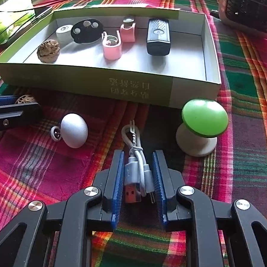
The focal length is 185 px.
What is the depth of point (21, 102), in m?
0.142
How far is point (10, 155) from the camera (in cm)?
13.3
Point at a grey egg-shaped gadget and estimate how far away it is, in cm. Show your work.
Pixel: (75, 130)
Edge pixels: (60, 125), (88, 136)
Span in pixels = sqrt((88 - 60)^2 + (136 - 125)^2) = 30 px
Real span ≈ 2.2 cm
Distance = focal length * real span / span in pixels = 185 * 2.2 / 30 = 13.6 cm
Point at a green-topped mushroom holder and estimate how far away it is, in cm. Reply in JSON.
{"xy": [203, 121], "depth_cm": 11.5}
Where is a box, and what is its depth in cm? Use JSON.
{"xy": [90, 79], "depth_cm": 15.3}
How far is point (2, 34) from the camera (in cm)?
30.7
